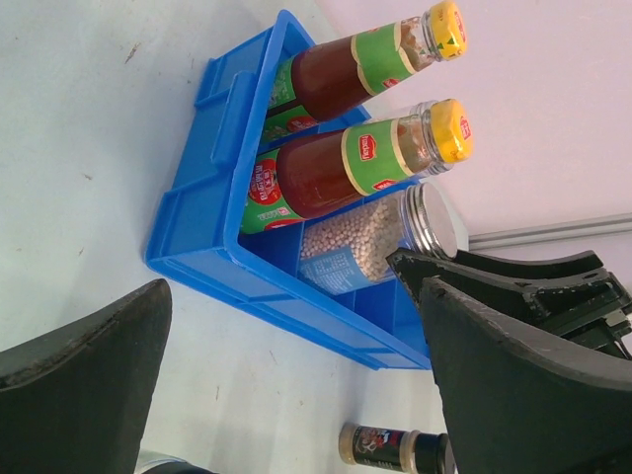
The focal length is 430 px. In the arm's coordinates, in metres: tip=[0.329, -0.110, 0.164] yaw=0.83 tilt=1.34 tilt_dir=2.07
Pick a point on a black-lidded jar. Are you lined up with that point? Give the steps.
Black-lidded jar: at (403, 451)
Going straight down, the gripper lands at: (75, 317)
Error right in the picture ≈ 0.282 m
Error up in the picture ≈ -0.104 m
Picture right, in the arm's axes = (cos(yaw), sin(yaw)) = (cos(0.83), sin(0.83)) = (0.675, 0.738)
Picture up, in the arm's axes = (-sin(yaw), cos(yaw)) = (-0.738, 0.675)
Move = error right × picture right + error up × picture up = 0.282 × (0.675, 0.738) + (-0.104) × (-0.738, 0.675) = (0.267, 0.138) m
New position = tip + move = (0.329, -0.110) + (0.267, 0.138) = (0.596, 0.028) m
Distance to move = √(0.267² + 0.138²) = 0.301 m
Lined up (within 0.02 m)? 0.301 ≥ 0.02, so no
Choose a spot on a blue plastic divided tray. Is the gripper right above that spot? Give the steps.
Blue plastic divided tray: at (191, 254)
Going straight down, the gripper lands at: (75, 317)
Error right in the picture ≈ 0.039 m
Error up in the picture ≈ 0.037 m
Picture right, in the arm's axes = (cos(yaw), sin(yaw)) = (cos(0.83), sin(0.83)) = (0.675, 0.738)
Picture up, in the arm's axes = (-sin(yaw), cos(yaw)) = (-0.738, 0.675)
Move = error right × picture right + error up × picture up = 0.039 × (0.675, 0.738) + 0.037 × (-0.738, 0.675) = (-0.001, 0.054) m
New position = tip + move = (0.329, -0.110) + (-0.001, 0.054) = (0.328, -0.056) m
Distance to move = √((-0.001)² + 0.054²) = 0.054 m
Lined up (within 0.02 m)? 0.054 ≥ 0.02, so no
